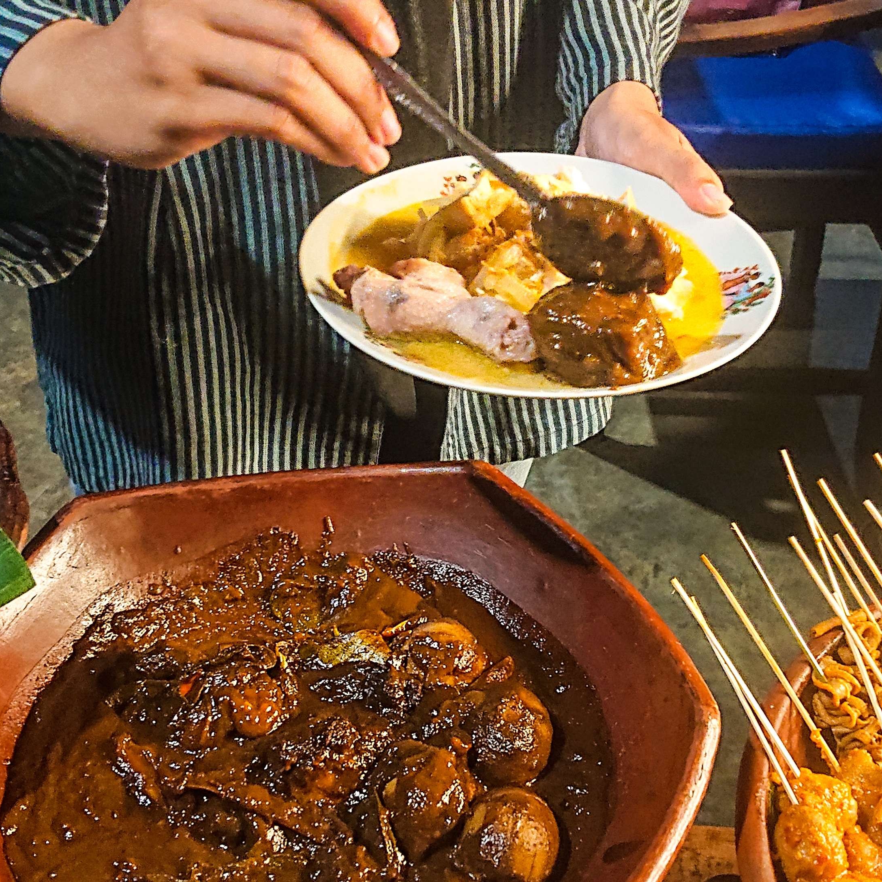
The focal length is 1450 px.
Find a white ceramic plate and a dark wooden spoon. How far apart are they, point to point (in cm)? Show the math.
White ceramic plate: at (602, 179), depth ≈ 71.6 cm
Dark wooden spoon: at (561, 218), depth ≈ 65.9 cm
Difference in the image plane ≈ 4.0 cm
Depth difference = 71.6 - 65.9 = 5.7 cm
Straight-line distance = √(difference in the image plane² + depth difference²) = √(4.0² + 5.7²) = 7.0 cm
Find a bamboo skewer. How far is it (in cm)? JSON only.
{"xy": [829, 570], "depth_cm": 65.4}
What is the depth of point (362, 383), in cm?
78.0
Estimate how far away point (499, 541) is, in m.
0.620
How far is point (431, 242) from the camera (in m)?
0.706
